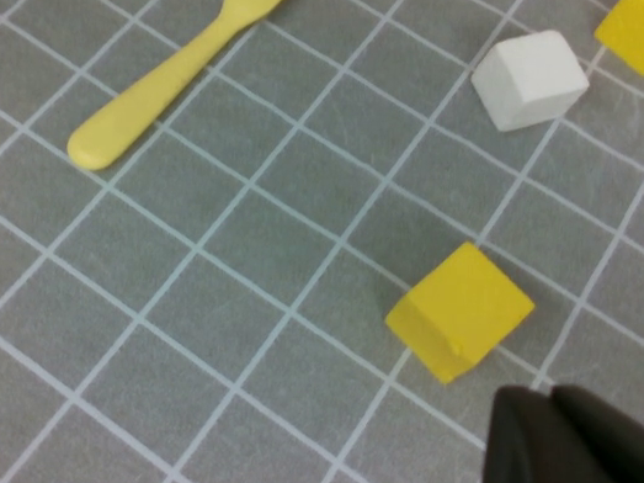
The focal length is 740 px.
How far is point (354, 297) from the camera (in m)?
0.342
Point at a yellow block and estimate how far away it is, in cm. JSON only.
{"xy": [456, 314], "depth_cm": 30.0}
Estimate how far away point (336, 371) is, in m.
0.328
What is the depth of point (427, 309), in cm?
30.0
